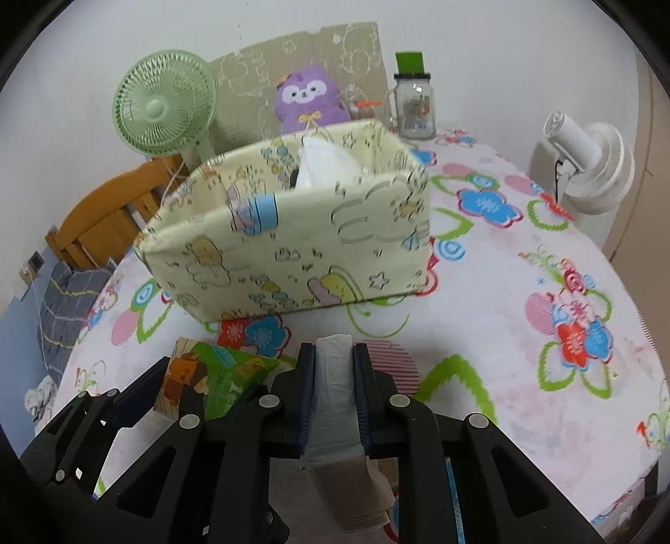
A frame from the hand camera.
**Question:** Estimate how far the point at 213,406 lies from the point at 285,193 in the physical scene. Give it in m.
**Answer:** 0.113 m

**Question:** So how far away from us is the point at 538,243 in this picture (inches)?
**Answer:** 7.7 in

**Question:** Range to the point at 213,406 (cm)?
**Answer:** 10.6 cm

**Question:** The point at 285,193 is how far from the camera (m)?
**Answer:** 0.124 m

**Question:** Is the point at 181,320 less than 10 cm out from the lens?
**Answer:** No

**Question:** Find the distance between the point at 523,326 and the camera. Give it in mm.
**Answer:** 148 mm

